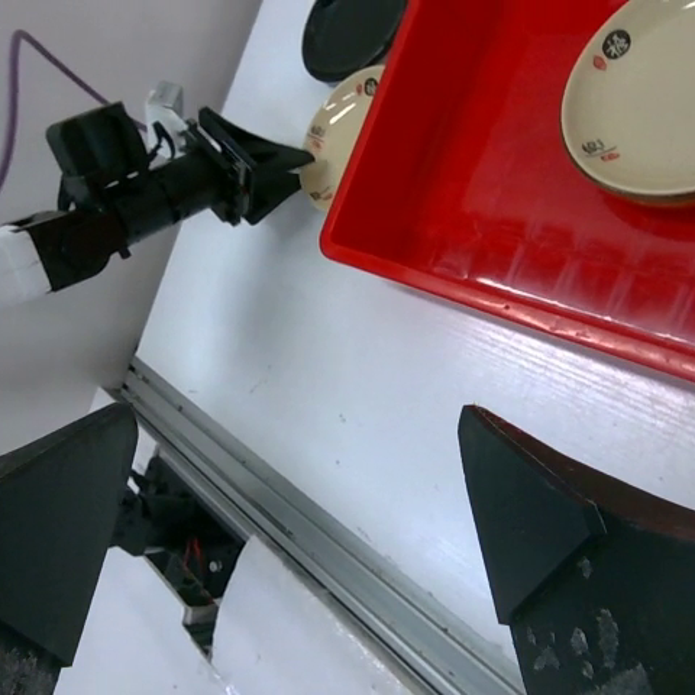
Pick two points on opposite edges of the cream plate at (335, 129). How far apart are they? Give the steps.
True span ≈ 13.2 cm
Edge pixels: (308, 195), (357, 72)
Span in pixels = sqrt((357 - 308)^2 + (195 - 72)^2) = 132 px
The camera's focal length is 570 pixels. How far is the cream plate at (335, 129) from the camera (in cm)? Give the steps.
Distance from the camera = focal length * true span / span in pixels = 570 * 13.2 / 132 = 57.0 cm
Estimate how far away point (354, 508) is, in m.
0.500
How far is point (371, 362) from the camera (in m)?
0.515
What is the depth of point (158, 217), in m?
0.512
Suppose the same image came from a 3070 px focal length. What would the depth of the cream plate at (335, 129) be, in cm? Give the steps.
Distance from the camera = focal length * true span / span in pixels = 3070 * 13.2 / 132 = 307.0 cm
